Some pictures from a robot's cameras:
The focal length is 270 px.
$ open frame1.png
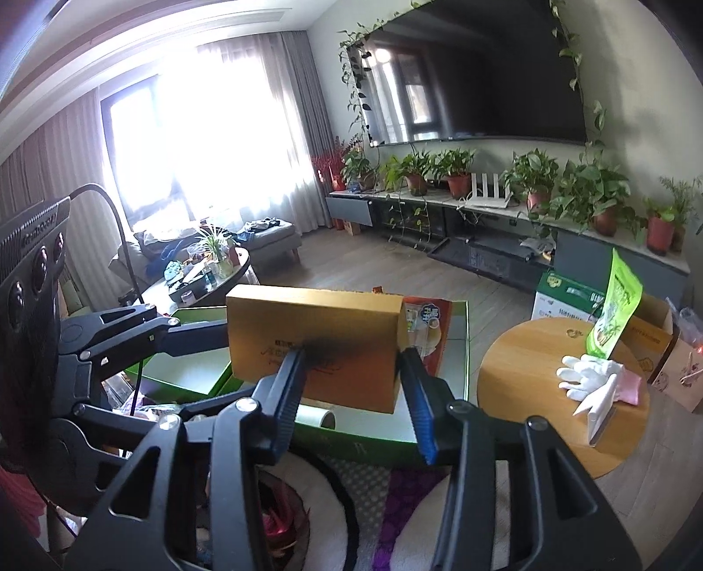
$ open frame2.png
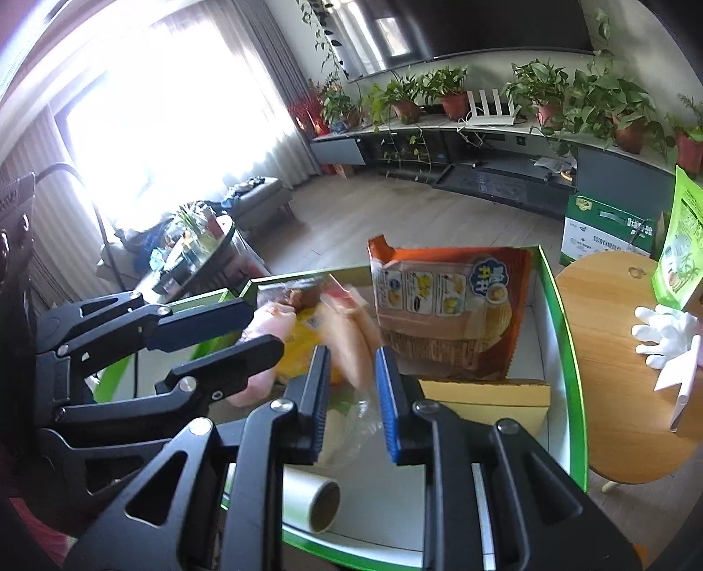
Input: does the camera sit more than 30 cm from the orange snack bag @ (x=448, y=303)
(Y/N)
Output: N
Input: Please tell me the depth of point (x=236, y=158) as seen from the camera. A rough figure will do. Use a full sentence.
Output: In this image, the depth of point (x=236, y=158) is roughly 206 cm.
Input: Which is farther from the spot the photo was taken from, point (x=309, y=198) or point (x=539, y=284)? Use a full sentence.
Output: Between point (x=309, y=198) and point (x=539, y=284), the more distant from the lens is point (x=309, y=198).
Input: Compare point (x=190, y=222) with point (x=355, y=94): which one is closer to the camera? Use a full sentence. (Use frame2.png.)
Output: Of point (x=190, y=222) and point (x=355, y=94), nearest the camera position is point (x=190, y=222).
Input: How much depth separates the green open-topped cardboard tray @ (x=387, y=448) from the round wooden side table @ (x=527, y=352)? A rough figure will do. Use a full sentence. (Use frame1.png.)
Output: The depth of the round wooden side table @ (x=527, y=352) exceeds that of the green open-topped cardboard tray @ (x=387, y=448) by 23 cm.
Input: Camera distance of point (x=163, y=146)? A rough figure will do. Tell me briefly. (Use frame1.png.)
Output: Along the camera's viewing axis, point (x=163, y=146) is 179 cm out.
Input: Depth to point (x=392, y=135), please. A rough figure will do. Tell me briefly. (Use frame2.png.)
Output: The distance from the camera to point (x=392, y=135) is 138 cm.
